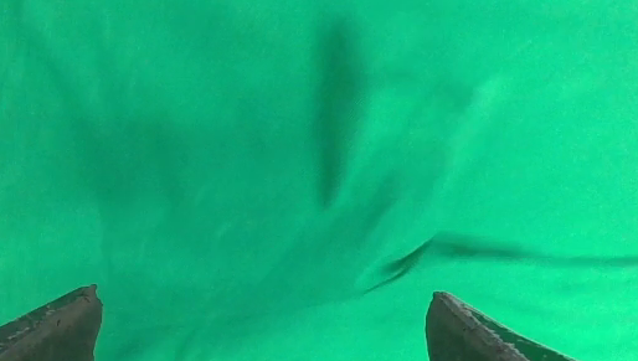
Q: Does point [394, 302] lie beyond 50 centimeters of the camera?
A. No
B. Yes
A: A.
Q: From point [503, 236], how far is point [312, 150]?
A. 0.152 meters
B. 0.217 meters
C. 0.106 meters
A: C.
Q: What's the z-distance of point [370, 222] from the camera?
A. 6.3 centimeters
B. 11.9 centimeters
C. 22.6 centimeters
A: C.
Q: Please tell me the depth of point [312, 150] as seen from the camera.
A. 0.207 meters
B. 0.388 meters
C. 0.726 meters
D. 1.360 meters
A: A.
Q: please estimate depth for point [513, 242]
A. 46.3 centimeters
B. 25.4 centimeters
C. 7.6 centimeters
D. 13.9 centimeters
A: B.
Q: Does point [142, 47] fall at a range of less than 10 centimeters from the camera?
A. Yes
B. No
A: B.
